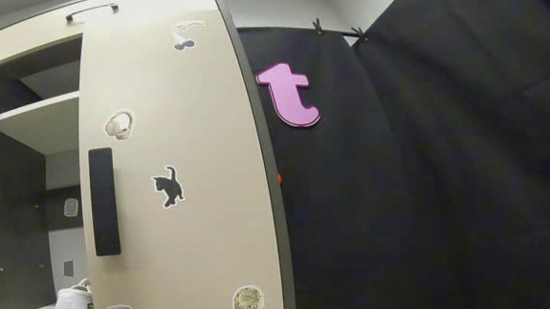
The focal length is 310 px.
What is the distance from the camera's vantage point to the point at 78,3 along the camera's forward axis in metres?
0.540

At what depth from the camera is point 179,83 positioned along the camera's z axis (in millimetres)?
462

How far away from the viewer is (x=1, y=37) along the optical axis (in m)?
0.460

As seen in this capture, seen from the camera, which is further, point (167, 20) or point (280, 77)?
point (280, 77)

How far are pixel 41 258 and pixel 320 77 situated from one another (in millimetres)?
1107

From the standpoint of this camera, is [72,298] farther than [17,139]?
No

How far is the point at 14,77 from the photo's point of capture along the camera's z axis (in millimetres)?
509

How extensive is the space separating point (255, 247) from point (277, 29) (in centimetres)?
108.3

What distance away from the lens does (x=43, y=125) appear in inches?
20.31

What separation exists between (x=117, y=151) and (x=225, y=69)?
0.233m

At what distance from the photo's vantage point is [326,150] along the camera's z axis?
990 mm

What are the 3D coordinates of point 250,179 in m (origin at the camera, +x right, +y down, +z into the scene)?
(-0.035, 0.039, 0.427)

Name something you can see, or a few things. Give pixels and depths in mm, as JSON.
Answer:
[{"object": "dark handle", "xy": [104, 202], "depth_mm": 325}, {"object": "white shoe", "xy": [76, 308], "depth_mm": 320}, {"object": "pale shoe cabinet", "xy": [37, 41], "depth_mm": 474}]

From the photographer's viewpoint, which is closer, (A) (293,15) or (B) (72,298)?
(B) (72,298)

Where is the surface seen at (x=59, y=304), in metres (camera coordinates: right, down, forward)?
(-0.309, 0.247, 0.315)

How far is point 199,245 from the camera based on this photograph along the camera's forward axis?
37.4 centimetres

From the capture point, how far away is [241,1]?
5.420 ft

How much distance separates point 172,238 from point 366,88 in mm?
995
